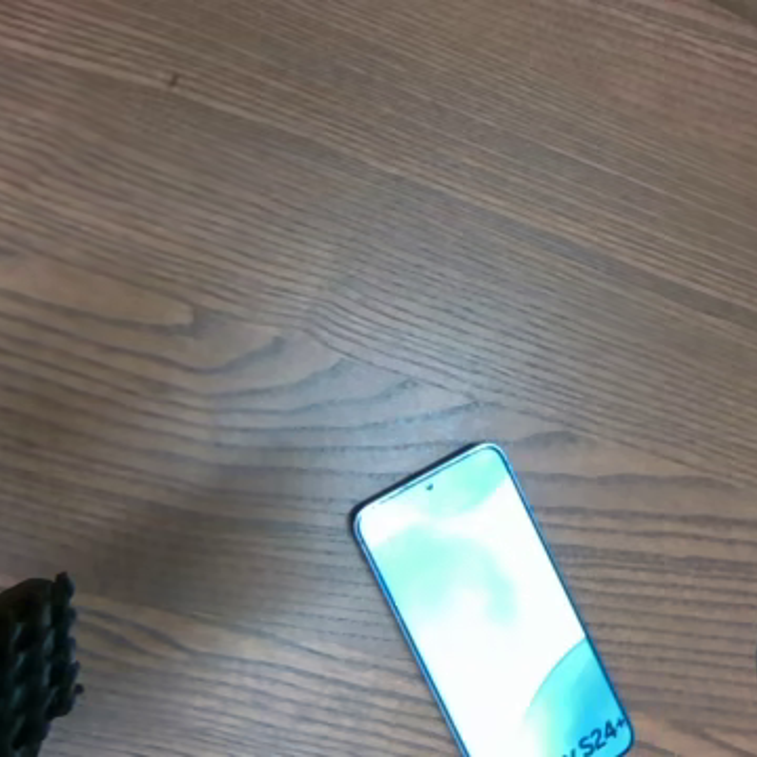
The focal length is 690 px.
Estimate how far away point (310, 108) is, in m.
0.310
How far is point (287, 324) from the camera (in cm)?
29.8
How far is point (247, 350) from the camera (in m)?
0.293
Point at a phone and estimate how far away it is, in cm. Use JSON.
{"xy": [448, 537], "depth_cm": 29.7}
